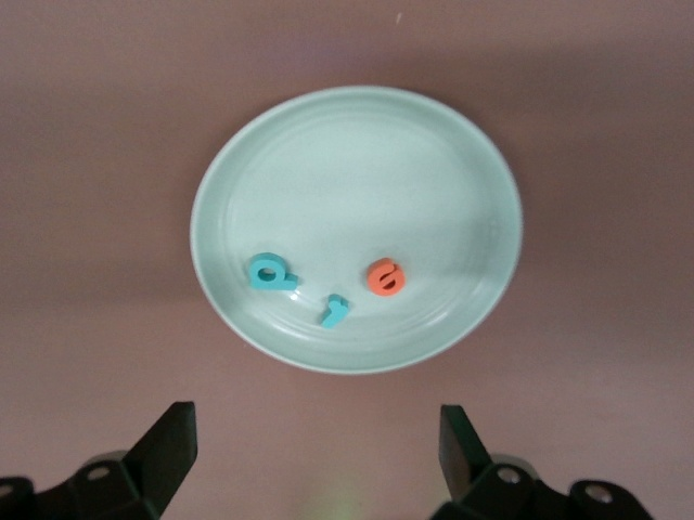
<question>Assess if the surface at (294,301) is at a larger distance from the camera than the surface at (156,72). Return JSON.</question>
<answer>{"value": true}</answer>
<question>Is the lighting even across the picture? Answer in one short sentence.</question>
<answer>No, the light is uneven, with some parts of the surface darker than others.</answer>
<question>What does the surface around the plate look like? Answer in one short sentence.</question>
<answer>It is a plain, smooth, pinkish-brown surface.</answer>
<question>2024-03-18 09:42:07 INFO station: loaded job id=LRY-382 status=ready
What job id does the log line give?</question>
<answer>LRY-382</answer>
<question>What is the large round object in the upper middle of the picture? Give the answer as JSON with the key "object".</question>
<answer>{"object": "plate"}</answer>
